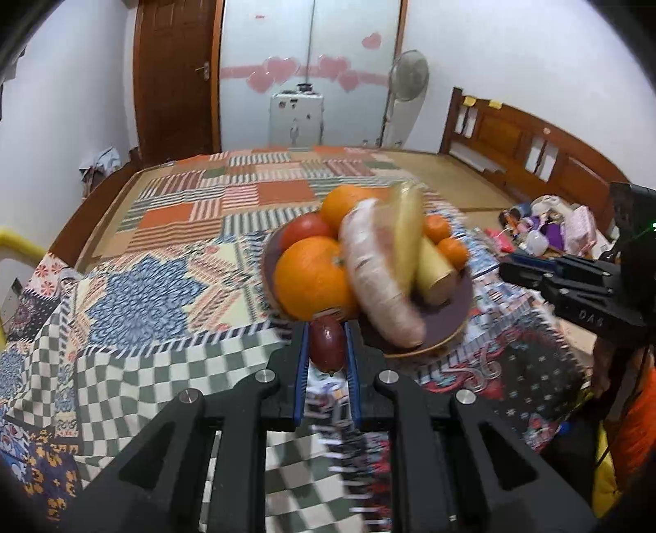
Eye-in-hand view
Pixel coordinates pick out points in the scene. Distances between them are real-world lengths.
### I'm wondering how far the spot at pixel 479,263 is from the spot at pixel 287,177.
approx. 76.2 centimetres

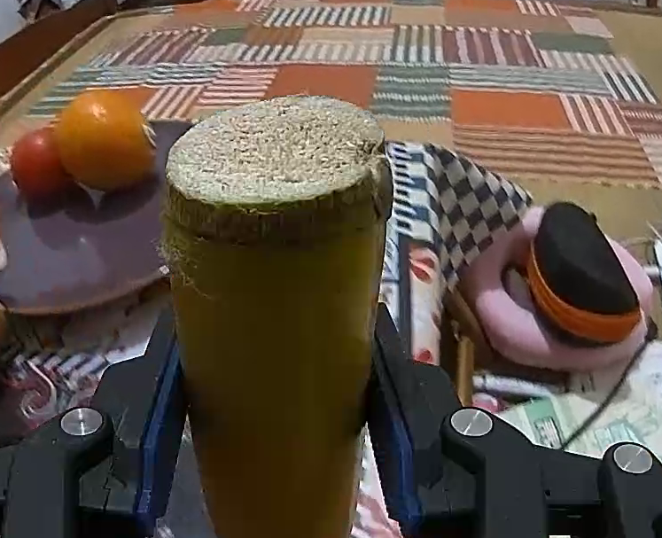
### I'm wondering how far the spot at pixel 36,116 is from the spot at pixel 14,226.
approx. 71.3 centimetres

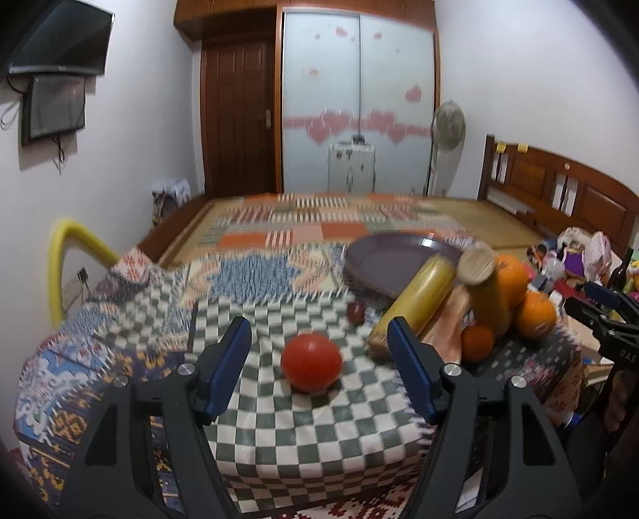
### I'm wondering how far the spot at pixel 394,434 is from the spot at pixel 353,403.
approx. 4.2 centimetres

